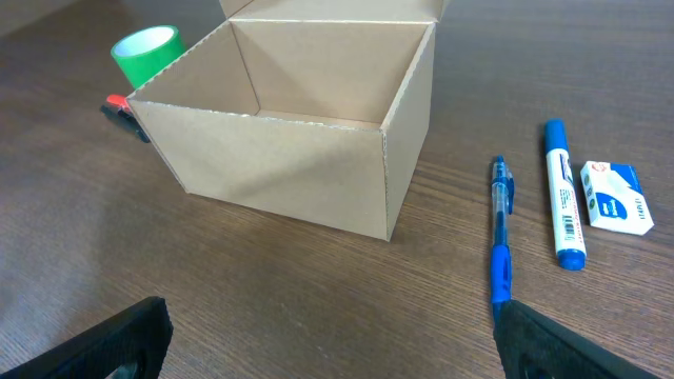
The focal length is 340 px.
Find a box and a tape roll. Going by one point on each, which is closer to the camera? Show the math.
Box: pixel (302, 57), depth ~ 31.8 cm
Tape roll: pixel (153, 58), depth ~ 42.9 cm
Compare the depths: 31.8 < 42.9
Closer to the camera: box
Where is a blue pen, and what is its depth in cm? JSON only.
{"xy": [501, 182], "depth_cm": 26.0}
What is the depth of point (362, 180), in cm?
21.3
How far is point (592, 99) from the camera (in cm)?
31.9
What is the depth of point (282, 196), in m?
0.261
